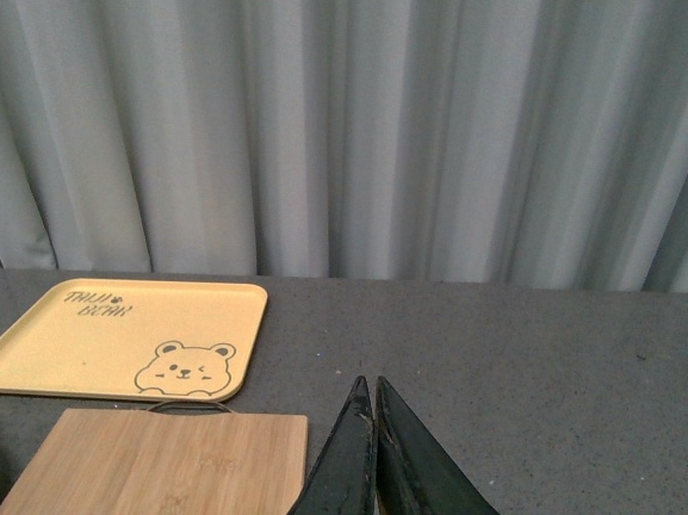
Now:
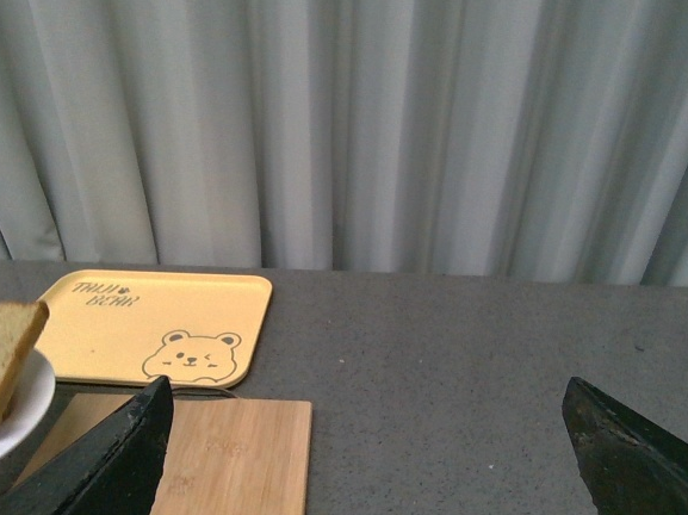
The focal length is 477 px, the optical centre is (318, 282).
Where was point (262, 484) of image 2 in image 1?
[257, 504]
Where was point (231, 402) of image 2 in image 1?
[225, 416]
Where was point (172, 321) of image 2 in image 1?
[165, 331]
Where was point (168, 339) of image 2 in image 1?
[161, 350]
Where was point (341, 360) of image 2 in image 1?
[338, 371]
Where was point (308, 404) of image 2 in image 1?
[304, 418]
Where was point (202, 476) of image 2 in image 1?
[194, 495]
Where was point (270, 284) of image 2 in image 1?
[265, 292]
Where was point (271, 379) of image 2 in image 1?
[266, 392]
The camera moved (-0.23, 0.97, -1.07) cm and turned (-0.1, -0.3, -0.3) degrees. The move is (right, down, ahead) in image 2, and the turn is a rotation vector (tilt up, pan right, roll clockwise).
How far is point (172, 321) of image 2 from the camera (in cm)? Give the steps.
Match in image 1: (165, 331)
Lens distortion: small
Corrected for the turn = (165, 331) rotated by (0.1, 0.3, 0.3) degrees = (168, 329)
Parallax in y = 329 - 321 = 8 px, too small to triangulate
Depth by eye ~ 60.6 cm
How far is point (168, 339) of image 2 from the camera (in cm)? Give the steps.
Match in image 1: (161, 350)
Lens distortion: small
Corrected for the turn = (161, 350) rotated by (0.1, 0.3, 0.3) degrees = (163, 348)
Parallax in y = 348 - 339 = 9 px, too small to triangulate
Depth by eye ~ 57.2 cm
